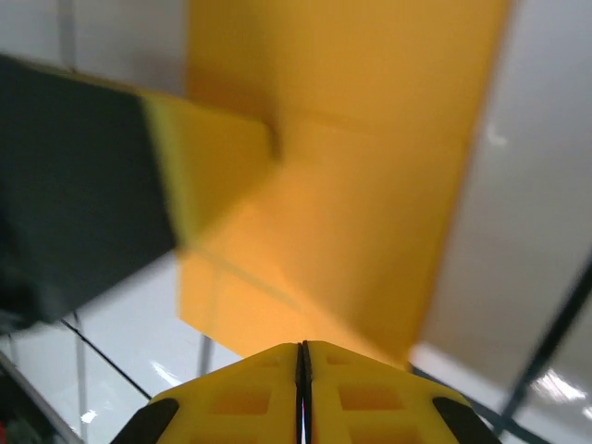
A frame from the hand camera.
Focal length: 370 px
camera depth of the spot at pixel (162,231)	8.3 centimeters.
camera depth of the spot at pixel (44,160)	7.0 centimeters.
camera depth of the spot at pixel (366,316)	10.7 centimeters.
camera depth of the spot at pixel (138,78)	13.7 centimeters.
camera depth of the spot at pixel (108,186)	7.6 centimeters.
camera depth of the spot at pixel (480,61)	7.7 centimeters.
